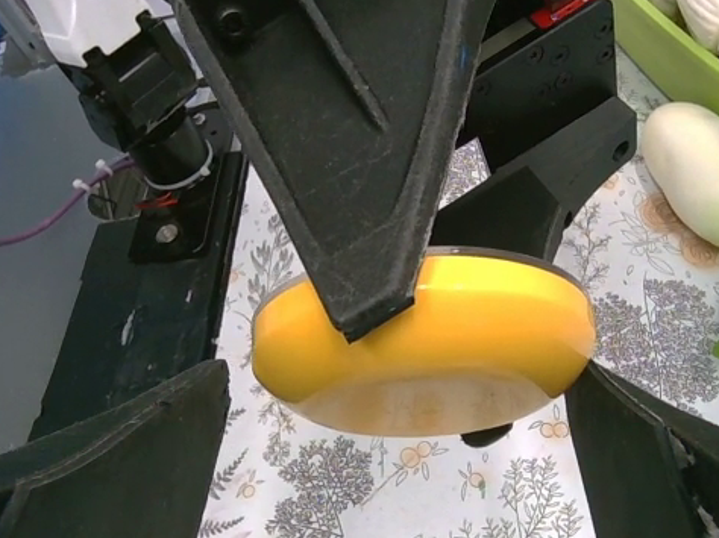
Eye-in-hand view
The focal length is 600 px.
the white eggplant at [706, 168] distance from lens: 0.372 m
range to pixel [402, 408]: 0.119 m
pixel [433, 93]/pixel [152, 87] farther from lens: Pixel [152, 87]
